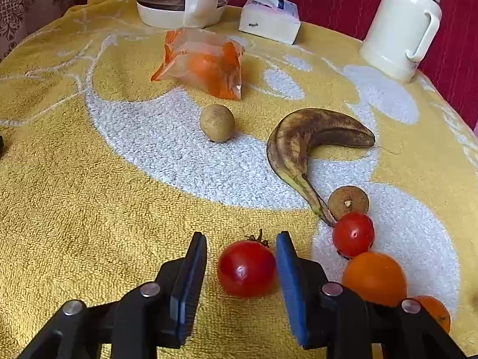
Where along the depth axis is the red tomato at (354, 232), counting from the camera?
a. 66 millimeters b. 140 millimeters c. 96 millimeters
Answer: b. 140 millimeters
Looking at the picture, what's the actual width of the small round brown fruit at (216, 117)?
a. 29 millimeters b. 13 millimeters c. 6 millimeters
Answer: a. 29 millimeters
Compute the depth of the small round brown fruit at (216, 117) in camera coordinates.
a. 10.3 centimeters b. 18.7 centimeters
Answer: b. 18.7 centimeters
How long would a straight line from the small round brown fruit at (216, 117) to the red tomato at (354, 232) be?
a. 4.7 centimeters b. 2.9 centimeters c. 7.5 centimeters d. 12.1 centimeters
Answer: d. 12.1 centimeters
